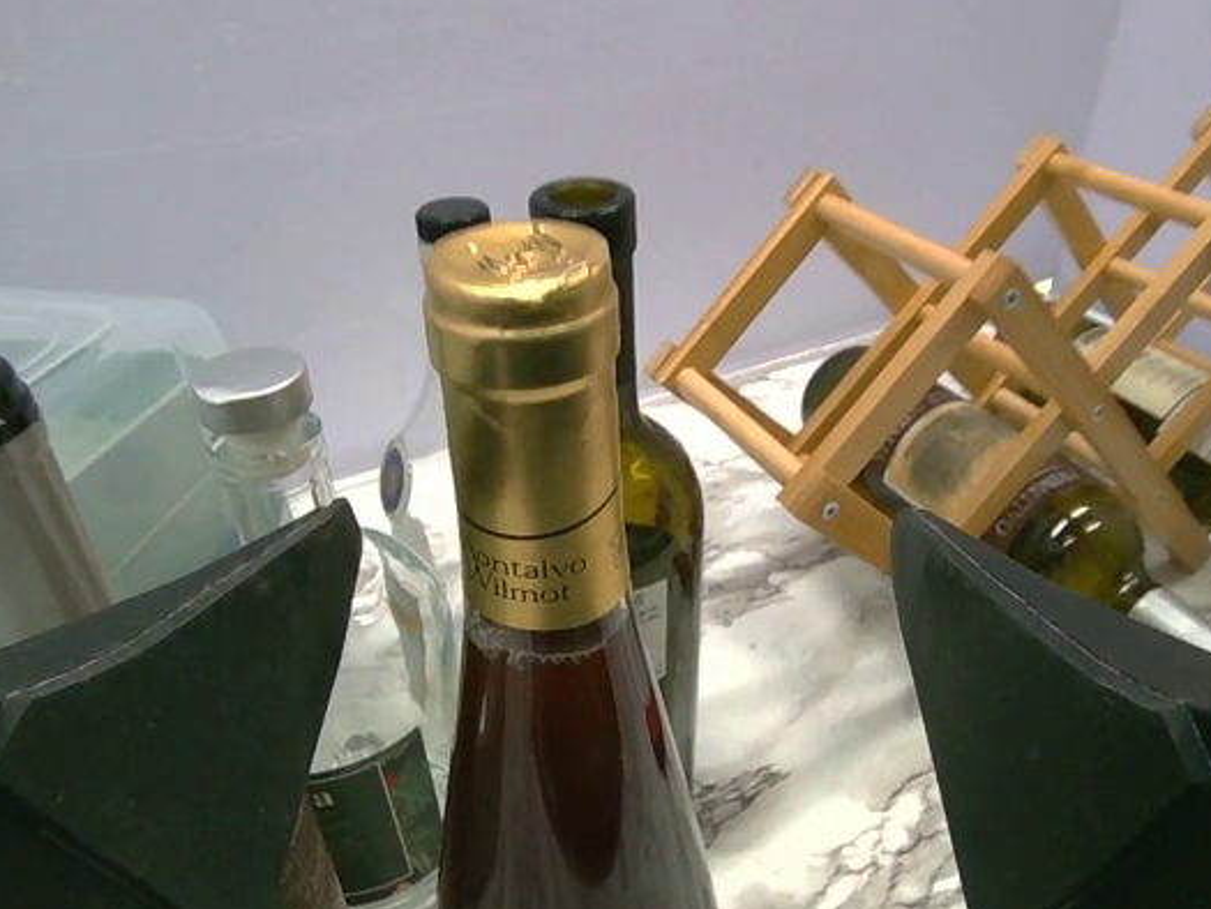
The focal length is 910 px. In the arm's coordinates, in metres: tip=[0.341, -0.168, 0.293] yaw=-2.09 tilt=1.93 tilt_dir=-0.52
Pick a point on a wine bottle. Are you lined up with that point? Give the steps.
Wine bottle: at (536, 614)
Spot straight below the gripper: (621, 531)
Gap right in the image ≈ -0.015 m
Gap up in the image ≈ -0.003 m
Image right, in the arm's axes = (cos(yaw), sin(yaw)) = (cos(-2.09), sin(-2.09)) = (-0.496, -0.868)
Image up, in the arm's axes = (-sin(yaw), cos(yaw)) = (0.868, -0.496)
Move = gap right × image right + gap up × image up = -0.015 × (-0.496, -0.868) + (-0.003) × (0.868, -0.496) = (0.005, 0.015) m
Goal = tip + move = (0.341, -0.168) + (0.005, 0.015) = (0.346, -0.153) m
Distance to move = √(0.005² + 0.015²) = 0.016 m
Lined up (within 0.02 m)? 0.016 < 0.02, so yes
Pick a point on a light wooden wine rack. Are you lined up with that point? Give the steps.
Light wooden wine rack: at (1002, 303)
Spot straight below the gripper: (621, 531)
Gap right in the image ≈ 0.133 m
Gap up in the image ≈ 0.194 m
Image right, in the arm's axes = (cos(yaw), sin(yaw)) = (cos(-2.09), sin(-2.09)) = (-0.496, -0.868)
Image up, in the arm's axes = (-sin(yaw), cos(yaw)) = (0.868, -0.496)
Move = gap right × image right + gap up × image up = 0.133 × (-0.496, -0.868) + 0.194 × (0.868, -0.496) = (0.102, -0.212) m
Goal = tip + move = (0.341, -0.168) + (0.102, -0.212) = (0.443, -0.380) m
Distance to move = √(0.102² + (-0.212)²) = 0.235 m
Lined up (within 0.02 m)? 0.235 ≥ 0.02, so no
